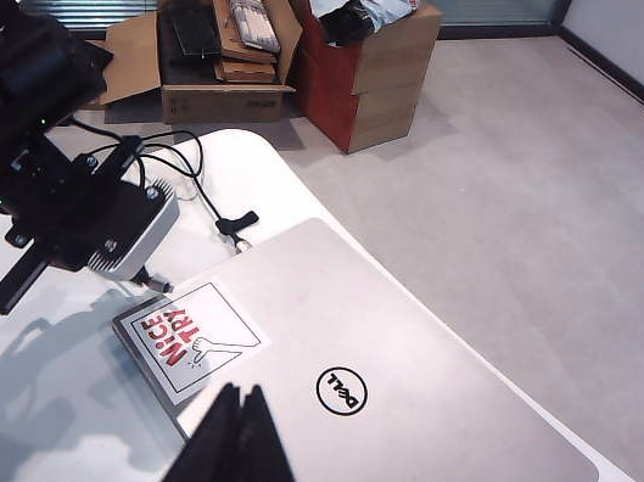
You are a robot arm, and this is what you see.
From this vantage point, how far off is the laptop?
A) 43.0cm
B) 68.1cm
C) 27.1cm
A) 43.0cm
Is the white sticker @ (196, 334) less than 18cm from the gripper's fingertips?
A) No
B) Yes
A) No
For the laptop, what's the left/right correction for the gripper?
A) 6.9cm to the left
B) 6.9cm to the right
B) 6.9cm to the right
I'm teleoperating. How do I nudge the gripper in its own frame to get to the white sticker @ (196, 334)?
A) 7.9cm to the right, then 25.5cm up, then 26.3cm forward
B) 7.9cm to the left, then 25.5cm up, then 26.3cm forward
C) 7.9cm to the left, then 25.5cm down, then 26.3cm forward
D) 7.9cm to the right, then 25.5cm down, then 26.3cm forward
C) 7.9cm to the left, then 25.5cm down, then 26.3cm forward
